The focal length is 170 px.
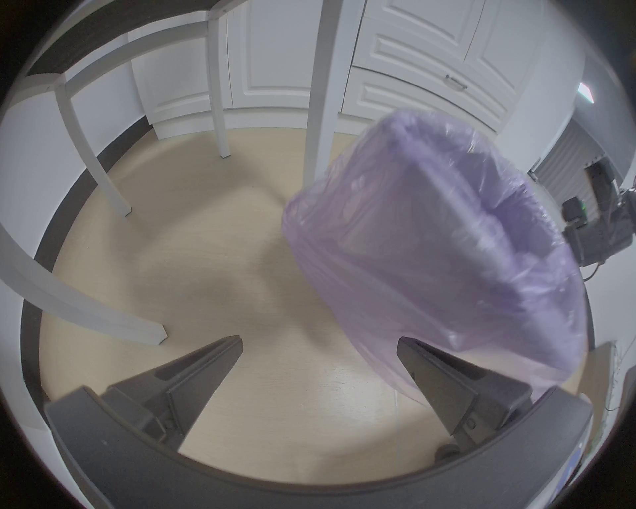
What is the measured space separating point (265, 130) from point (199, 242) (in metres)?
0.524

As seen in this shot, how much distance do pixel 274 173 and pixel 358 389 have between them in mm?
492

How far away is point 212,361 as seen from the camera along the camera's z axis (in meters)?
0.062

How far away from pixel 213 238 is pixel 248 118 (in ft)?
1.792

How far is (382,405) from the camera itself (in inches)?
7.62

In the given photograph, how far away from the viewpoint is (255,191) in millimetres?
374

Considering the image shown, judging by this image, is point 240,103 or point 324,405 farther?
point 240,103

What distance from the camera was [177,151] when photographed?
0.447 m

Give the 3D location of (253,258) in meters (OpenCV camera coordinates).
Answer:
(-0.113, 0.006, 0.289)

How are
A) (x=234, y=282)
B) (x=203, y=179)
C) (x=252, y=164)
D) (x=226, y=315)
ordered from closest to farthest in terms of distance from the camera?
(x=226, y=315), (x=234, y=282), (x=203, y=179), (x=252, y=164)

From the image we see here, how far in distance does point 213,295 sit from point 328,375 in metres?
0.216

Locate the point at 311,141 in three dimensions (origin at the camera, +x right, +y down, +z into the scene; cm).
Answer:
(-0.8, -14.0, 18.8)

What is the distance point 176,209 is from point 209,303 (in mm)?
254

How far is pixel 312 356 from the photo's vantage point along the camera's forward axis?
225 mm

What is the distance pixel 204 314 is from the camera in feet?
0.756

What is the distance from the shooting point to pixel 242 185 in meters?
0.381

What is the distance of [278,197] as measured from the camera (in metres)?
0.371

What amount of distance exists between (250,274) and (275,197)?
188 millimetres

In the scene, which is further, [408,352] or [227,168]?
[227,168]

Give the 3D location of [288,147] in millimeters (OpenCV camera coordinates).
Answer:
(-95, -345, 493)

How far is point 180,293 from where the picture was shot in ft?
0.782

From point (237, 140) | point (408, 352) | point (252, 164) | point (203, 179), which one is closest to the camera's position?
point (408, 352)
